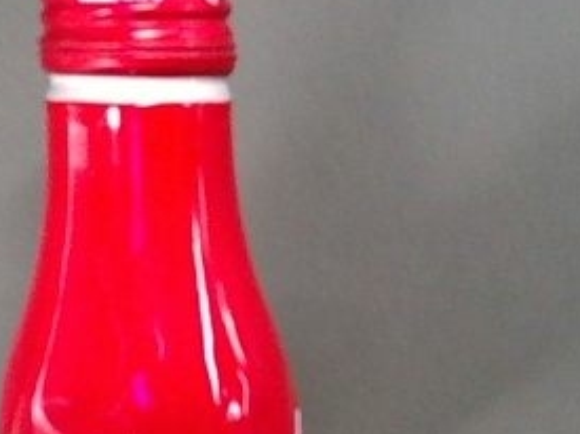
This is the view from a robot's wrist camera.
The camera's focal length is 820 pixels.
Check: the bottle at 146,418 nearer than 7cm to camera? Nope.
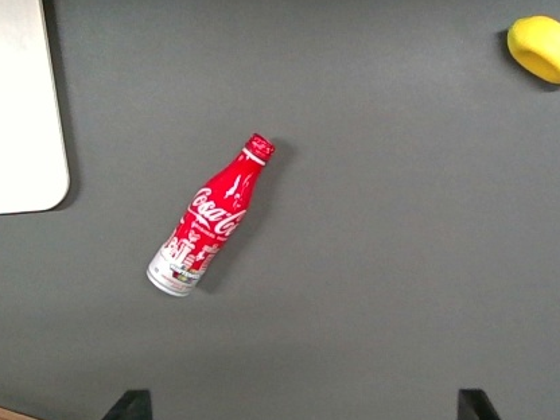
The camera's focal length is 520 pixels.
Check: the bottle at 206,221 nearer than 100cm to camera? Yep.
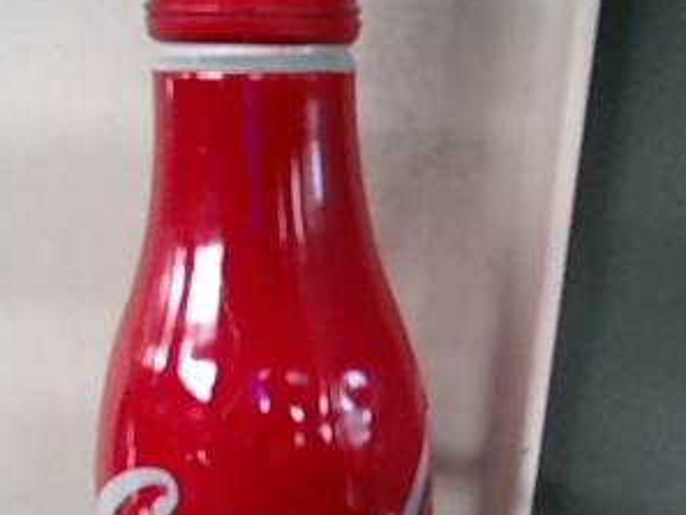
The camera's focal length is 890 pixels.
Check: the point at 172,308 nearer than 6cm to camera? Nope.
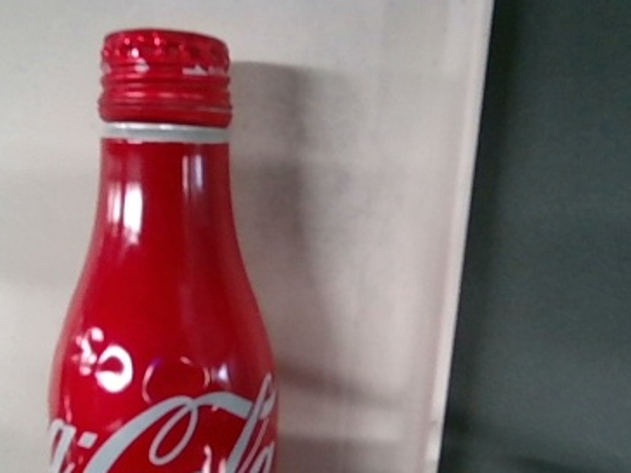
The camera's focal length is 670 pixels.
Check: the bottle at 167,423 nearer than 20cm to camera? Yep.
